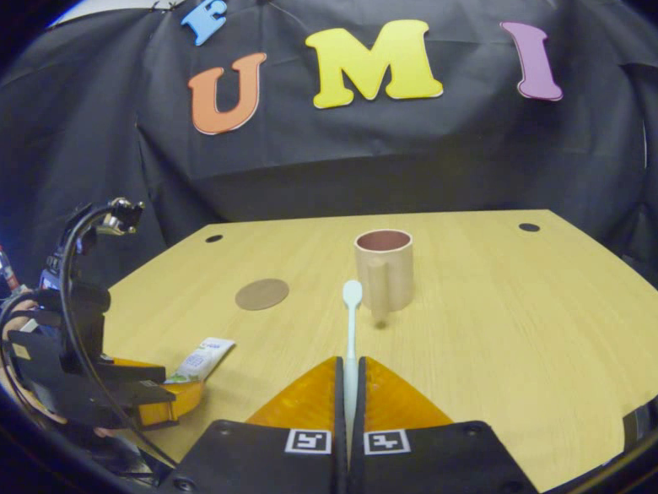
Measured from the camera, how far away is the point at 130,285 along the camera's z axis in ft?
1.762

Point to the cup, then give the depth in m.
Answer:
[383, 270], 0.291 m

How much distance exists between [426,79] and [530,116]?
302 mm

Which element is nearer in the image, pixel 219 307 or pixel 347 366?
pixel 347 366

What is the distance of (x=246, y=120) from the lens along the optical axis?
2.449 feet

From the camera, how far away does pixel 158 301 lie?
453 millimetres

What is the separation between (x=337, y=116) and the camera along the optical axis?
0.677 metres

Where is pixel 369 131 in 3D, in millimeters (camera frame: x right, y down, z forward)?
(105, -352, 661)

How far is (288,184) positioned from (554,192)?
31.00 inches

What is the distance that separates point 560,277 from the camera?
0.312m

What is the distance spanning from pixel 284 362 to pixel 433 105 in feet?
2.340

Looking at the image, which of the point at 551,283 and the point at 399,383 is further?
the point at 551,283

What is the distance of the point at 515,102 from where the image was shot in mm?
480

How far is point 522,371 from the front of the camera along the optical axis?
19.5cm

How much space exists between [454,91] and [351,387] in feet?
2.459

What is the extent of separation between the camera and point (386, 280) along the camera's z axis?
0.298m

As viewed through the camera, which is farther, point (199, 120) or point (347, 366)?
point (199, 120)

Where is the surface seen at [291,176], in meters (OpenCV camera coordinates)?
(-0.113, -0.235, 0.766)

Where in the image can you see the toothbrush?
[350, 329]
